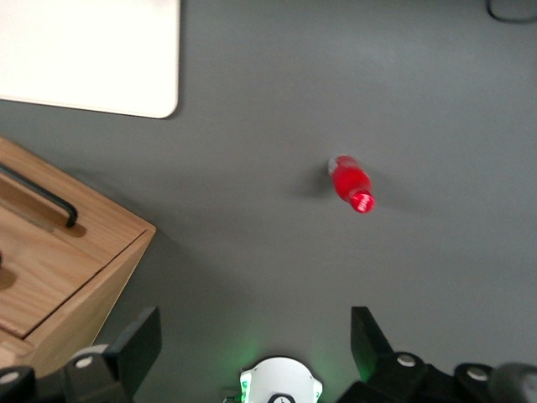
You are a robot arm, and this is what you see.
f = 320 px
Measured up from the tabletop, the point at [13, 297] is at 29cm.
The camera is 58cm above the tabletop.
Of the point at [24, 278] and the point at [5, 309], the point at [5, 309] is higher.
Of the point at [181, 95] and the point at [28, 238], the point at [181, 95] is lower.
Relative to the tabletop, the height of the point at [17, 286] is 27cm.
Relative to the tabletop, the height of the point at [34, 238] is 19cm.
